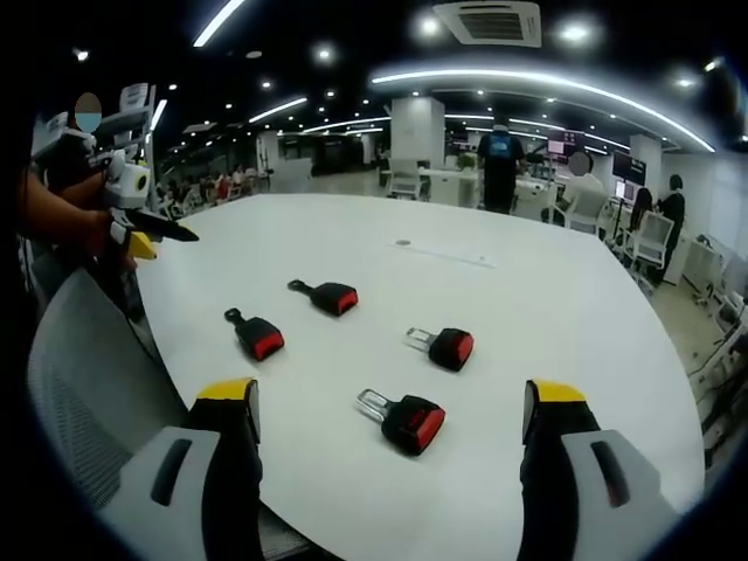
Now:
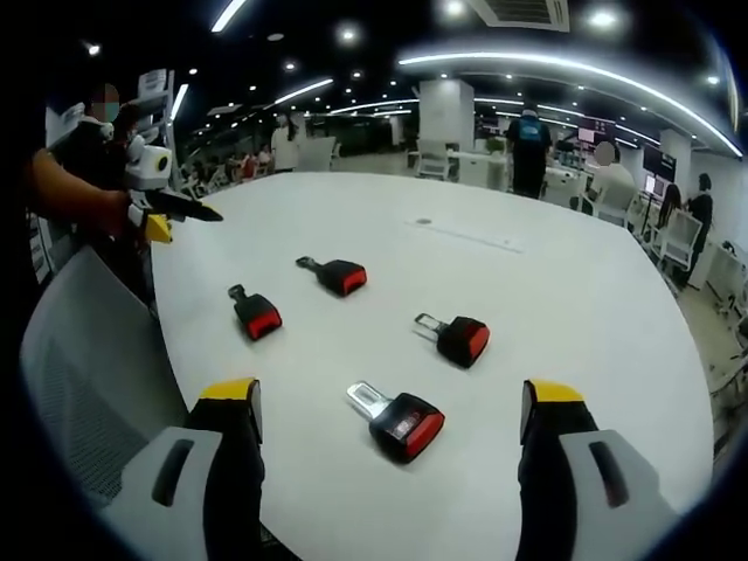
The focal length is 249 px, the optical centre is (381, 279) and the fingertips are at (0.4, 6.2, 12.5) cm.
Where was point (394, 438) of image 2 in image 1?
[406, 432]
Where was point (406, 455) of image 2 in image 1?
[417, 447]
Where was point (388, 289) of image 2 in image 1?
[378, 307]
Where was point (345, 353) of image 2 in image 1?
[347, 366]
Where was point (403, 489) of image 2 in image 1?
[417, 477]
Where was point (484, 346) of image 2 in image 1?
[470, 352]
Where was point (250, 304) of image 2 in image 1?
[250, 327]
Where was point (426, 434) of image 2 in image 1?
[431, 428]
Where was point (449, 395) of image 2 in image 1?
[445, 395]
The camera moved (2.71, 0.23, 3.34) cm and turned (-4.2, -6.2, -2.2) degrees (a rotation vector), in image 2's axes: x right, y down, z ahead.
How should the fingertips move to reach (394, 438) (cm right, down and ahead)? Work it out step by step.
Match in image 1: (406, 432)
Lens distortion: large, but it has little effect on this depth
With the camera's turn undone = (406, 432) rotated by (4.2, 6.2, 2.2) degrees = (427, 411)
Parallax in x = 427 - 394 = 33 px
Pixels from centre = 427 - 381 = 46 px
Depth = (focal length × move right - pixels from centre × move ahead) / parallax = (249 × 2.71 - 46 × 3.34) / 33 = (674.79 - 153.64) / 33 = 521.15 / 33 = 15.8 cm
Right of the camera ≈ 1.0 cm
Down from the camera ≈ 11.9 cm
From the fingertips = (right, down, depth) - fingertips = (1.0, 11.9, 15.8) - (0.4, 6.2, 12.5) = (0.6, 5.7, 3.3) cm
Is that point where the fingertips would close? no
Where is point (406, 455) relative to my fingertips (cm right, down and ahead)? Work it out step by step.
Match in image 1: (417, 447)
Lens distortion: large, but it has little effect on this depth
With the camera's turn undone = (417, 447) rotated by (4.2, 6.2, 2.2) degrees = (437, 426)
Parallax in x = 437 - 406 = 31 px
Pixels from centre = 437 - 381 = 56 px
Depth = (focal length × move right - pixels from centre × move ahead) / parallax = (249 × 2.71 - 56 × 3.34) / 31 = (674.79 - 187.04) / 31 = 487.75 / 31 = 15.7 cm
Right of the camera ≈ 1.9 cm
Down from the camera ≈ 13.7 cm
From the fingertips = (right, down, depth) - fingertips = (1.9, 13.7, 15.7) - (0.4, 6.2, 12.5) = (1.5, 7.5, 3.2) cm
Is that point where the fingertips would close? no
